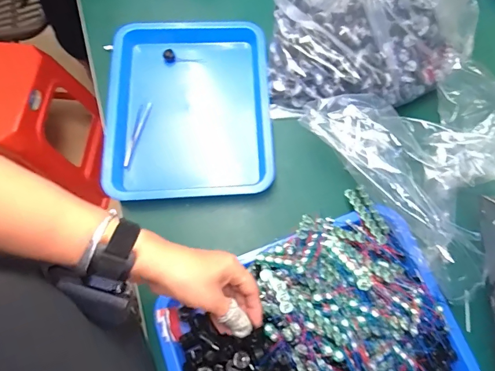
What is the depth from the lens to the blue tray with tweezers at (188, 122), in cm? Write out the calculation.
Edges: (188, 22), (188, 198)
Real size parallel to the image plane ~ 30.5 cm
Size in pixels = 198 - 22 = 176 px
Focal length ~ 380 px
Depth = focal length * real size / size in pixels = 380 * 30.5 / 176 = 65.9 cm
